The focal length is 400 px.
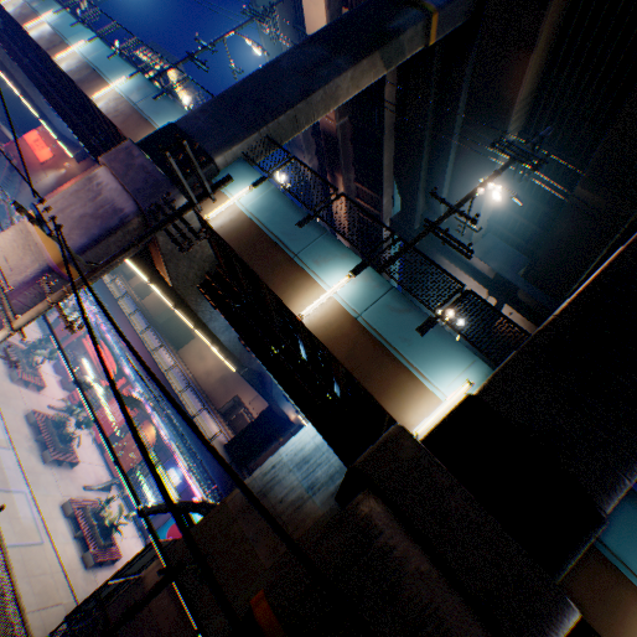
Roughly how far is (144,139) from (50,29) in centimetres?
1430

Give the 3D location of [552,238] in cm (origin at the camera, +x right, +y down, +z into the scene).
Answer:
(1279, -441, 2195)

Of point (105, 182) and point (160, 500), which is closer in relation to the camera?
point (105, 182)

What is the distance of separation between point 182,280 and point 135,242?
6.49 m

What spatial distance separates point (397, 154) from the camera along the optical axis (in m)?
26.7

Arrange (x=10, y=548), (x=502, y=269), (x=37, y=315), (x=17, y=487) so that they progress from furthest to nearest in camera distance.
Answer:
(x=502, y=269) > (x=17, y=487) > (x=10, y=548) > (x=37, y=315)

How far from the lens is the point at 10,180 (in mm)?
40412

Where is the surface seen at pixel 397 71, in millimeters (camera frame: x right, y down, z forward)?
(4402, -13907, 21716)

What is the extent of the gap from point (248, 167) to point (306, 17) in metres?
16.3

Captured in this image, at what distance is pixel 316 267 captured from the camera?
11.6 meters

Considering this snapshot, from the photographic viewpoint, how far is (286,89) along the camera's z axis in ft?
47.3

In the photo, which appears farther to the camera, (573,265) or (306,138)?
(306,138)

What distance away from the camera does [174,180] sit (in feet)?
42.9

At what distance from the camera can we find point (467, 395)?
888cm

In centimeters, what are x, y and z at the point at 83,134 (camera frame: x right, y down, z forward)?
(-1347, -1054, 2179)

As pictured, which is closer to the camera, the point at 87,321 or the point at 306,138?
the point at 87,321

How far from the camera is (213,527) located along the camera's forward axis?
56.3ft

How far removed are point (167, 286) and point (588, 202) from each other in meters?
19.8

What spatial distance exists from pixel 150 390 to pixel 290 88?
75.3 ft

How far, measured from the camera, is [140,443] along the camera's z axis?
2.56 metres

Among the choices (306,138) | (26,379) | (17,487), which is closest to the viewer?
(17,487)

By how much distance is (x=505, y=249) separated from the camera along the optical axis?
26982mm

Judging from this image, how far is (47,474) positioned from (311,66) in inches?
1048
